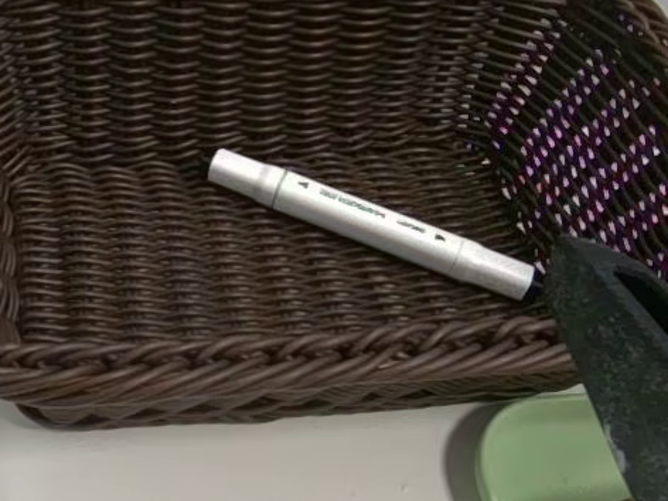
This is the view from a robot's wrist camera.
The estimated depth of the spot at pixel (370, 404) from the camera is 361 millimeters.
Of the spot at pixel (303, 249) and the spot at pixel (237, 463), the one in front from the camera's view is the spot at pixel (237, 463).
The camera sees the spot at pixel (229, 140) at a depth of 423 millimeters.
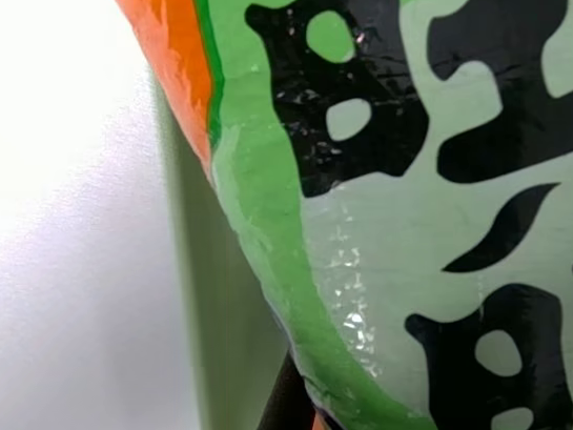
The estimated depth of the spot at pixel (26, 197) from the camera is 156 millimeters.
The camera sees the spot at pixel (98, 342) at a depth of 169 millimeters.
